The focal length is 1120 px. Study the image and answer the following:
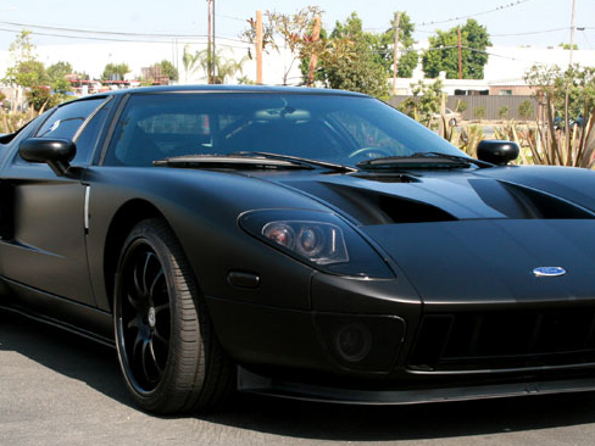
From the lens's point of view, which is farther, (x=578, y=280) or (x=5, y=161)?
(x=5, y=161)

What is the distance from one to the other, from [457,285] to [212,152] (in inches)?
61.8

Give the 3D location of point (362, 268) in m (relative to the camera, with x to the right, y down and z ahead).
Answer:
(0.21, 0.15, 3.55)

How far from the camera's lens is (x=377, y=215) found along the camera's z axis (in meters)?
3.84

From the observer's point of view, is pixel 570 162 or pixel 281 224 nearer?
pixel 281 224

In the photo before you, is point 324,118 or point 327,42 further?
point 327,42

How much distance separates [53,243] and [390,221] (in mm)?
1874

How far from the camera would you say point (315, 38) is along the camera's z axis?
39598 millimetres

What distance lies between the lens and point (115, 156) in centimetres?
482

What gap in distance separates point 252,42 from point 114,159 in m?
40.6

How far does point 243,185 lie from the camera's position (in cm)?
400

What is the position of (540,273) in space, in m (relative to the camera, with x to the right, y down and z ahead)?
(0.79, 0.16, 3.64)

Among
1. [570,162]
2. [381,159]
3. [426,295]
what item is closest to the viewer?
[426,295]

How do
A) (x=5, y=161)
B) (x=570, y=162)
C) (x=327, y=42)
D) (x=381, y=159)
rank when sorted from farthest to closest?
(x=327, y=42) > (x=570, y=162) > (x=5, y=161) > (x=381, y=159)

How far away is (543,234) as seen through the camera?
12.8 ft

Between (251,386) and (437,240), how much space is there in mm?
818

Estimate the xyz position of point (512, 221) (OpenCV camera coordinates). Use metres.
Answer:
(0.76, -0.01, 3.97)

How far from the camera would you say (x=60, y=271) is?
4.97m

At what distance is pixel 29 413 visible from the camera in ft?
14.0

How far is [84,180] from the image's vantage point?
4.76 metres

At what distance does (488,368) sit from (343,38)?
39.8 metres

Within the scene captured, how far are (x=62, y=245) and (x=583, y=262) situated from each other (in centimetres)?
231

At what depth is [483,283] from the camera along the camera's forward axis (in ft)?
11.7
